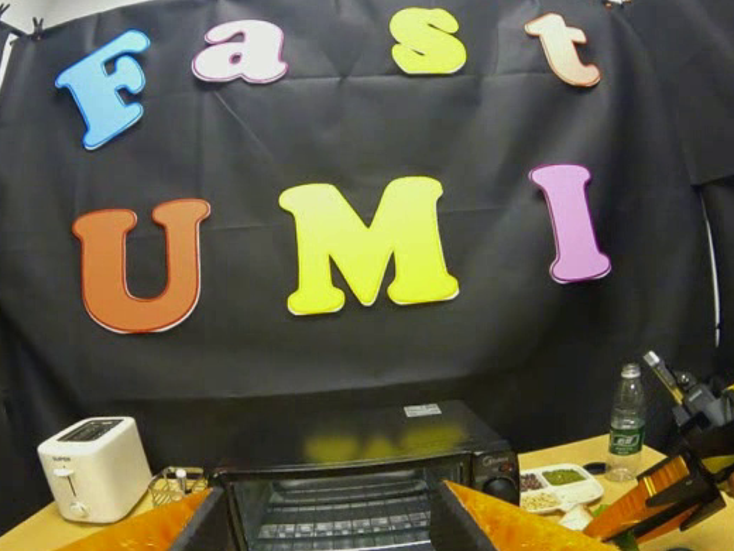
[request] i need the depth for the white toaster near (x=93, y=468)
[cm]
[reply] 48.8 centimeters
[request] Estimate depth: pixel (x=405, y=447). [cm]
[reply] 43.8 centimeters
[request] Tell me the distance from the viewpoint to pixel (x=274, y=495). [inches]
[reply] 21.9 inches
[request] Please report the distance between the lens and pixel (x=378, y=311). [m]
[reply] 0.824 meters
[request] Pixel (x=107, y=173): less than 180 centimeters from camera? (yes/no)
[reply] Yes
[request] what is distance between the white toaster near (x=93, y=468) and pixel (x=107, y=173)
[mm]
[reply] 648 millimeters
